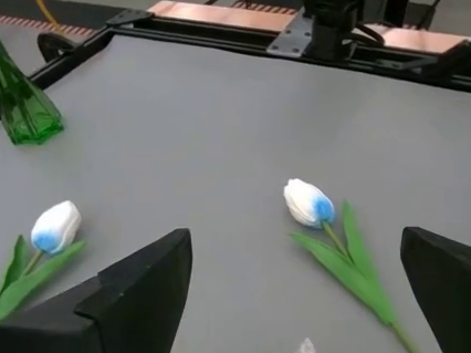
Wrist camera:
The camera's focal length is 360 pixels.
Distance from the fingertips to the white tulip @ (53, 232): 265 millimeters.
Measured at the fingertips, my distance to the green stem @ (405, 339) is 186 millimeters.
